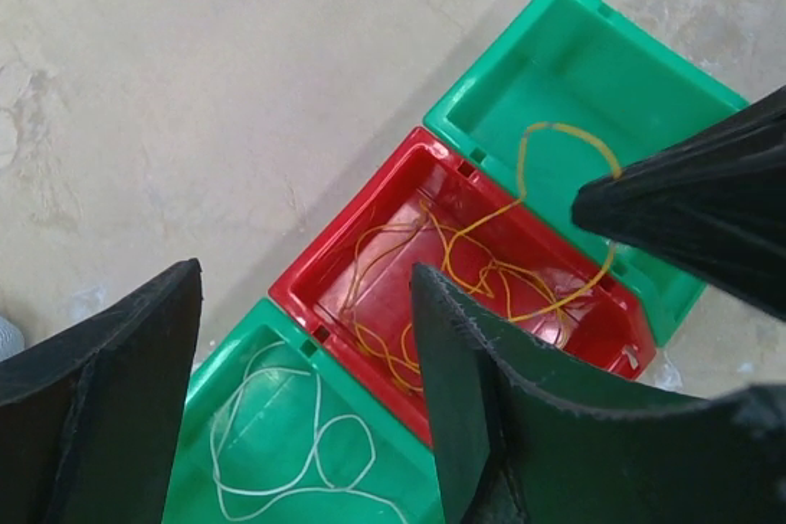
### What is the forward (approach-axis) distance from the jaw tips to the adjoining green bin at (573, 64), in mm?
216

### Tell me whether the green plastic bin at (262, 452) is left or right of the end effector.
left

### Sideways distance, fingertips to the red plastic bin at (602, 328), in mm? Use signs: + is right.
161

### You're trying to reach the adjoining green bin at (573, 64). Move left or right?
right

### Given the gripper's current pointing direction, how far ahead of the fingertips is the red plastic bin at (602, 328), in mm?
68

